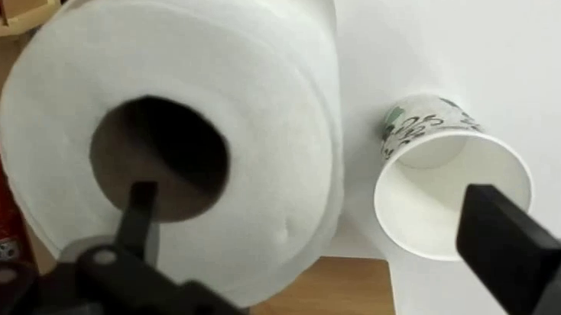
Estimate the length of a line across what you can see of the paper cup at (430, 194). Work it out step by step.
True span ≈ 8.7 cm
Edges: (394, 240), (483, 129)
Span in the image = √((483 - 394)² + (240 - 129)²) = 142 px
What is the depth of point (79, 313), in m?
0.11
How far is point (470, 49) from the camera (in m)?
0.40
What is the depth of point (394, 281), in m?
0.49
